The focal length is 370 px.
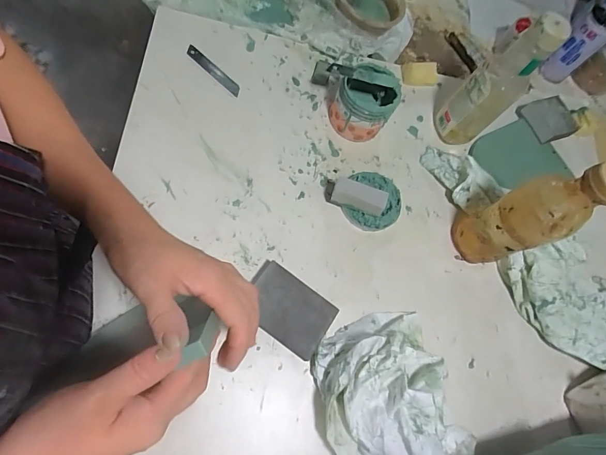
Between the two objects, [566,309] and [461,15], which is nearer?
[566,309]

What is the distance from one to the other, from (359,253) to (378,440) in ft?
0.709

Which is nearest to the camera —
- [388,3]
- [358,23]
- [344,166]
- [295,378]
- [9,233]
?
[9,233]

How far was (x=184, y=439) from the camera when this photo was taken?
1.255 ft

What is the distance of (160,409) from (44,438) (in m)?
0.061

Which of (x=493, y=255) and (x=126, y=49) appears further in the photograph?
(x=126, y=49)

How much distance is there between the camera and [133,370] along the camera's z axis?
9.07 inches

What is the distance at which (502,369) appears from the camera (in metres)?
0.482

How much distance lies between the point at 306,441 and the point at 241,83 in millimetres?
469

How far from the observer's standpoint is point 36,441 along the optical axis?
203 mm

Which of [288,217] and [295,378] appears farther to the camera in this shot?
[288,217]

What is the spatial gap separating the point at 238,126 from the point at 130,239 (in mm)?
285

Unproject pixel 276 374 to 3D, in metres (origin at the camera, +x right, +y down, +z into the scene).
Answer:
(-0.030, 0.166, 0.423)

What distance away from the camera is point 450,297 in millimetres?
497

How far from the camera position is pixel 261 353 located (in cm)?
42.6

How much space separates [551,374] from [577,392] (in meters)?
0.032

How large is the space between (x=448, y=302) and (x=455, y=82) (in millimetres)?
369

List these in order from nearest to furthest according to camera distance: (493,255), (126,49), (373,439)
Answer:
(373,439), (493,255), (126,49)

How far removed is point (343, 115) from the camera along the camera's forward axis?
0.515 metres

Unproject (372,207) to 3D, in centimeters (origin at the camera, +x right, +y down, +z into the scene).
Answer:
(8.8, -2.5, 47.6)

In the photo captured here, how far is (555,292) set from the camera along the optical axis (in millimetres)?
483

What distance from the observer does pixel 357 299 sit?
1.535ft

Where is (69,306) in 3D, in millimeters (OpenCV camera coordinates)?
(-200, 68, 320)
